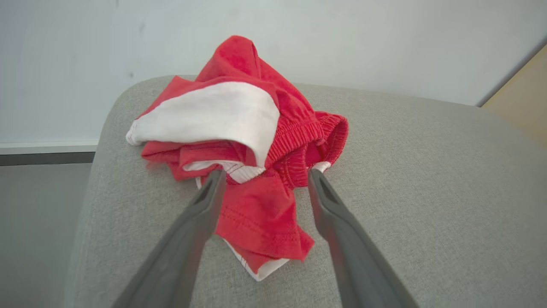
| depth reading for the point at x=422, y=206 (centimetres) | 19 |
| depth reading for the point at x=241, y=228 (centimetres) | 13 |
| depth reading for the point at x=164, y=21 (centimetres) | 34 |
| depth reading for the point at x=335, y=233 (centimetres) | 7 |
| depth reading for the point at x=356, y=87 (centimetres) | 55 |
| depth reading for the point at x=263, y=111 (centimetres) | 12 |
